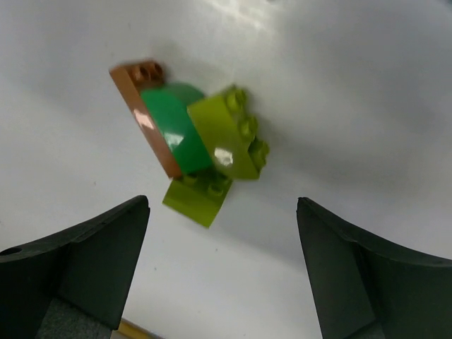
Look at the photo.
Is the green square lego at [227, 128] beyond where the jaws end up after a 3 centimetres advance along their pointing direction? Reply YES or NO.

NO

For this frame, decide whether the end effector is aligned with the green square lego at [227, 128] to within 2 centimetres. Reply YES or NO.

NO

